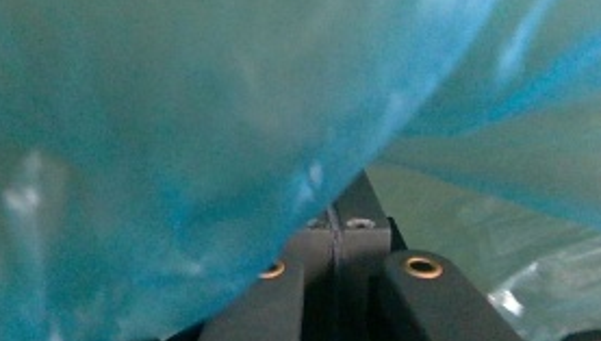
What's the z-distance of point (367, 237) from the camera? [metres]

0.084 m

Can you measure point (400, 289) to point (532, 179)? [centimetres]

21.2 cm

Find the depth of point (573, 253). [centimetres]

24.6 cm

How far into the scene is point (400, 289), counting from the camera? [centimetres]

6.8 cm

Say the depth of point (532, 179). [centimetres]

25.1 cm

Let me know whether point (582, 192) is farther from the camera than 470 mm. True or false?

false

